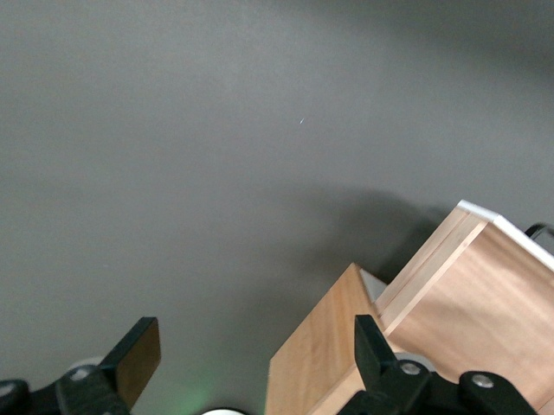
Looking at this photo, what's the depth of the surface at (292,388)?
50 centimeters
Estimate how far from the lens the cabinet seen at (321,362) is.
47 centimeters
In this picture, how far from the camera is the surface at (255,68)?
49 centimeters
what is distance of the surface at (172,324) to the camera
64 centimeters
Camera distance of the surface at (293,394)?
48 centimeters
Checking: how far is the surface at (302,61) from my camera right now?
49 centimeters
